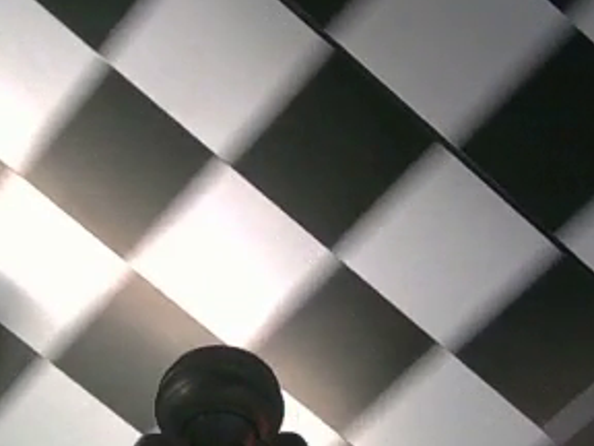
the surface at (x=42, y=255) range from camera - 17.3 cm
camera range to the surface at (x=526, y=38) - 15.8 cm
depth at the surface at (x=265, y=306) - 17.7 cm
